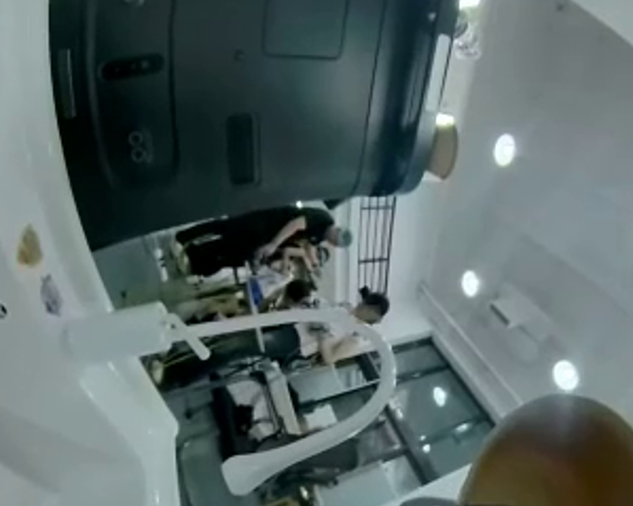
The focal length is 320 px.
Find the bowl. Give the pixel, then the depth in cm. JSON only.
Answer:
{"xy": [570, 466], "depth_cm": 9.2}

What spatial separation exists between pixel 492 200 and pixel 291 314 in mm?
5077

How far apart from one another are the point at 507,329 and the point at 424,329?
2.104 meters

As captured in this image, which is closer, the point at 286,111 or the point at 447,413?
the point at 286,111

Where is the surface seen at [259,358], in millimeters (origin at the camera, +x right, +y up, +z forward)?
(-321, -535, 1723)

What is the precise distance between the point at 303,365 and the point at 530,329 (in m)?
3.795

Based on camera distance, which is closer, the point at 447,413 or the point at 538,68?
the point at 538,68

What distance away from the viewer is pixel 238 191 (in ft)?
2.034

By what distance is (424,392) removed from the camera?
17.465ft

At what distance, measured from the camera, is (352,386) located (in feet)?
19.060

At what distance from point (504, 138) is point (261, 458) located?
5171mm

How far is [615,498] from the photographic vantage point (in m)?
0.073

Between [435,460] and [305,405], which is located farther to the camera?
[305,405]

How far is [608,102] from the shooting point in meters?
2.514

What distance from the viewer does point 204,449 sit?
5.905 feet

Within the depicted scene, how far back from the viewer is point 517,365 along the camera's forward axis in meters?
4.203

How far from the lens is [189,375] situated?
67.44 inches

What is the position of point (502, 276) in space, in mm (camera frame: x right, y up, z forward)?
(2828, -245, 4479)
